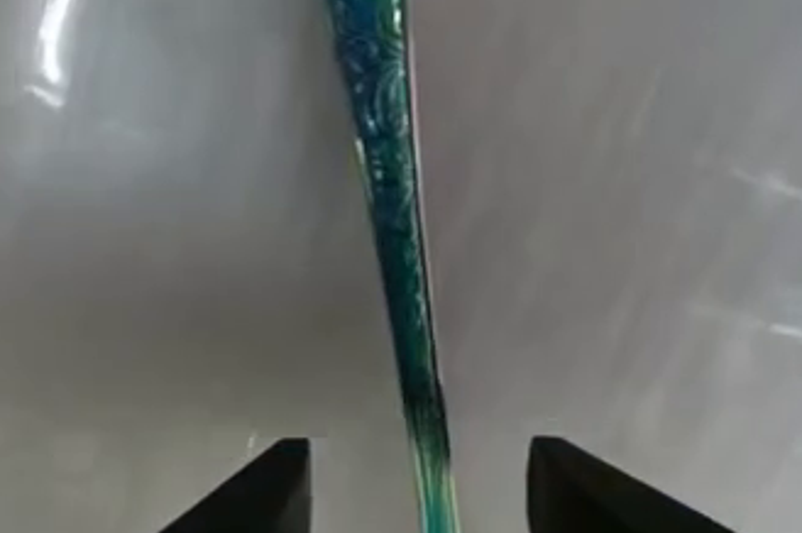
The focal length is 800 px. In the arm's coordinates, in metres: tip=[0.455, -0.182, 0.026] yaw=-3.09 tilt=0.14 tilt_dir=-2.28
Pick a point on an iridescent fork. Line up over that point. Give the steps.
Iridescent fork: at (392, 253)
Going straight down, the gripper lands at: (418, 429)
Gap right in the image ≈ -0.006 m
Gap up in the image ≈ 0.028 m
Image right, in the arm's axes = (cos(yaw), sin(yaw)) = (cos(-3.09), sin(-3.09)) = (-0.999, -0.052)
Image up, in the arm's axes = (-sin(yaw), cos(yaw)) = (0.052, -0.999)
Move = gap right × image right + gap up × image up = -0.006 × (-0.999, -0.052) + 0.028 × (0.052, -0.999) = (0.007, -0.028) m
Target = tip + move = (0.455, -0.182) + (0.007, -0.028) = (0.462, -0.210) m
Distance to move = √(0.007² + (-0.028)²) = 0.029 m
Lined up before moving (within 0.02 m)? 0.029 ≥ 0.02, so no
